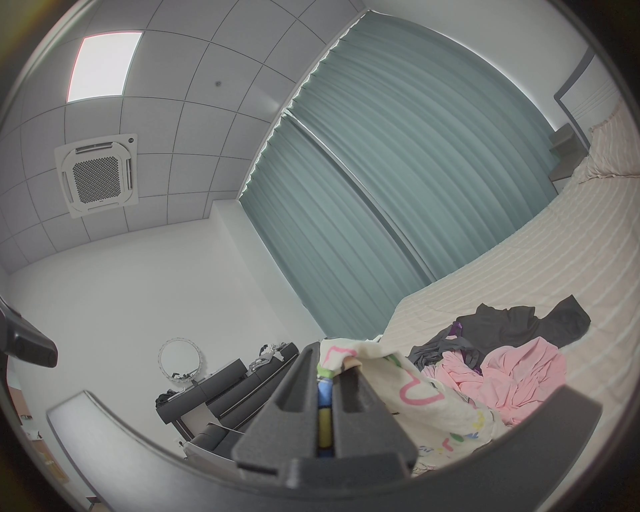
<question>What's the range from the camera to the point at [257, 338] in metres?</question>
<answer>Close to 2.08 m.</answer>
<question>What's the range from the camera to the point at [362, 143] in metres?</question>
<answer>About 1.39 m from the camera.</answer>
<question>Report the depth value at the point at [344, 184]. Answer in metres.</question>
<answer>I'd say 1.61 m.</answer>
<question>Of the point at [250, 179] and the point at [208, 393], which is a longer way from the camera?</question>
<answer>The point at [250, 179] is farther.</answer>
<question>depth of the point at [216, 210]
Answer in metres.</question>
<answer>Approximately 2.38 m.</answer>
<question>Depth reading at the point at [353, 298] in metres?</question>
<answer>Roughly 1.92 m.</answer>
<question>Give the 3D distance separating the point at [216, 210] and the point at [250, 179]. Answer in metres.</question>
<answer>Around 0.72 m.</answer>
